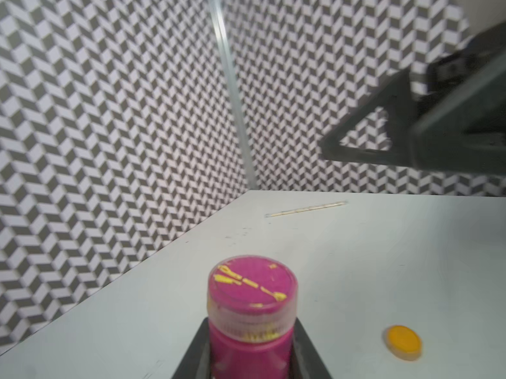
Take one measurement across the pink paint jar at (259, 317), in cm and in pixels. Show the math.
Physical span ≈ 3.0 cm
Edges: (208, 317), (296, 317)
Span in the image = 296 − 208 = 88 px
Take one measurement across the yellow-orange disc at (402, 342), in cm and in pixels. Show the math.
Physical span ≈ 3.3 cm
Edges: (392, 353), (413, 332)
Span in the image = √((413 − 392)² + (353 − 332)²) = 30 px
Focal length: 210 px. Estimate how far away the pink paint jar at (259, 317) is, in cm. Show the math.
Distance = focal length × physical span / span in the image = 210 × 3.0 / 88 = 7.2 cm
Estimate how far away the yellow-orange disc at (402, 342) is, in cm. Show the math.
Distance = focal length × physical span / span in the image = 210 × 3.3 / 30 = 23.1 cm
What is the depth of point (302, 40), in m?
0.59
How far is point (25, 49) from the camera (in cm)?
38.4
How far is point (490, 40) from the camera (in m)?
0.11
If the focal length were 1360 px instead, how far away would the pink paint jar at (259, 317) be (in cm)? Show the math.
Distance = focal length × physical span / span in the image = 1360 × 3.0 / 88 = 46.4 cm
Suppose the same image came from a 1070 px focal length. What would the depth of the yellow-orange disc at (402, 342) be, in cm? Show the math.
Distance = focal length × physical span / span in the image = 1070 × 3.3 / 30 = 117.7 cm
